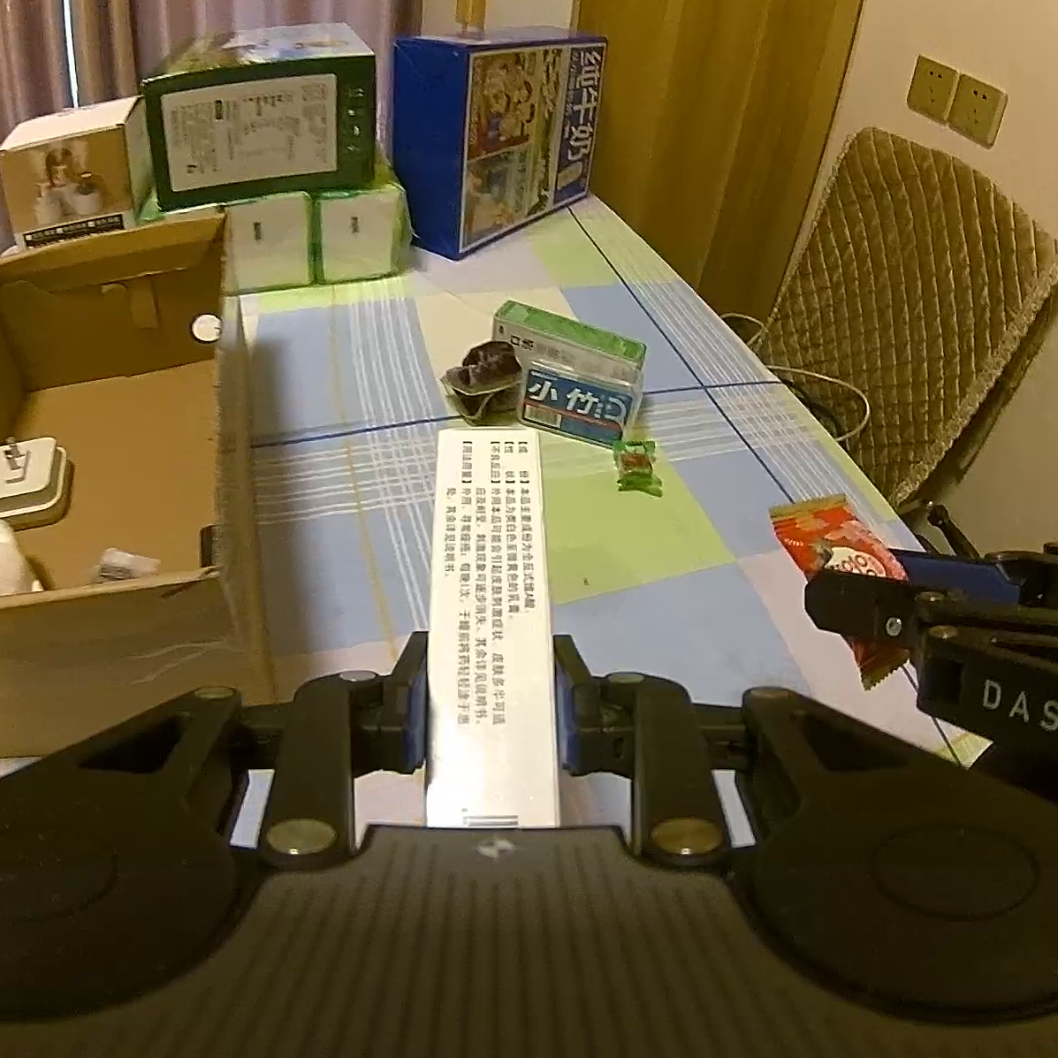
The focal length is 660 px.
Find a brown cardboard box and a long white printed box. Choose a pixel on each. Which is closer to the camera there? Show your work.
Brown cardboard box: at (72, 343), depth ≈ 44.8 cm
Long white printed box: at (490, 774), depth ≈ 11.5 cm
Comparison: 11.5 < 44.8
Closer: long white printed box
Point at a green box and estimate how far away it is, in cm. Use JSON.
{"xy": [249, 111], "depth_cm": 46.8}
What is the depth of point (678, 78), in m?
0.777
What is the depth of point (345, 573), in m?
0.381
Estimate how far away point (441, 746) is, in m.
0.118
